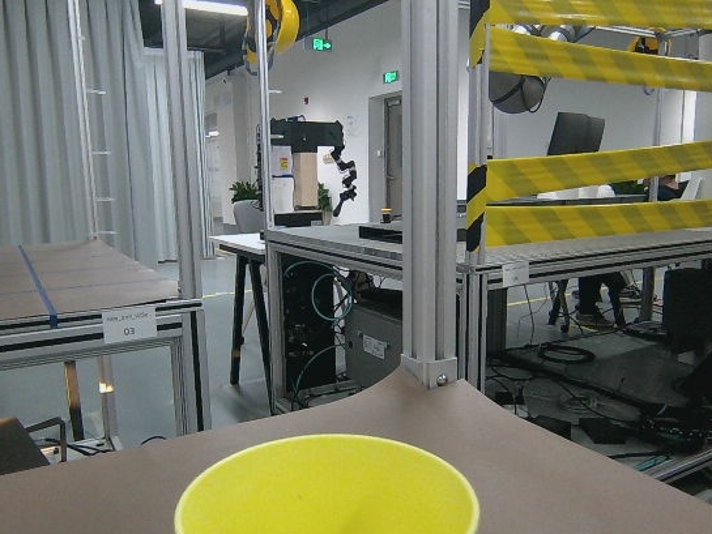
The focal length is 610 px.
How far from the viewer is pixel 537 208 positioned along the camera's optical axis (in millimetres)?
1416

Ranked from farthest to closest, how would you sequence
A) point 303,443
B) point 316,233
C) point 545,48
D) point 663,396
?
point 663,396 > point 316,233 > point 545,48 > point 303,443

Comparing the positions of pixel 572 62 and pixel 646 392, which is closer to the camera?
pixel 572 62

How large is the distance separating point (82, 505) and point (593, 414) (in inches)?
84.67

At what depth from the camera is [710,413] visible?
2.132 metres

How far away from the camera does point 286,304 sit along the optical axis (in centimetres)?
236.3

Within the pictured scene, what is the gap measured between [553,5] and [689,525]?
1305 millimetres

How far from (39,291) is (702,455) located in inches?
74.77

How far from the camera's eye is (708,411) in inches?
84.44

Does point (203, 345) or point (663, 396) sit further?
point (663, 396)

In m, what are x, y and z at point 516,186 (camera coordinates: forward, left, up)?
(1.368, -0.358, 0.180)

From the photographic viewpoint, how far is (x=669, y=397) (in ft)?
7.571

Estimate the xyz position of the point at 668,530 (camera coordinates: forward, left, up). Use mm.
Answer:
(284, -147, -124)

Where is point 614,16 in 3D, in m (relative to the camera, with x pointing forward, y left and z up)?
(1.462, -0.610, 0.592)

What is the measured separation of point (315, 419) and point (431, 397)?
0.087m

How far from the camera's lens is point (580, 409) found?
221.8cm

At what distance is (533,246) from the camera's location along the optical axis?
1547 mm

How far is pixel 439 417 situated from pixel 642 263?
136.4 cm

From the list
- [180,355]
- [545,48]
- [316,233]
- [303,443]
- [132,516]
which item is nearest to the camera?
[303,443]

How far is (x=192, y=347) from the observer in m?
0.983

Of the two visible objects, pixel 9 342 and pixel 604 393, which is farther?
pixel 604 393

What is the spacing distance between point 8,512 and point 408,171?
327 millimetres

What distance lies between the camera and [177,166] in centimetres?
94.9
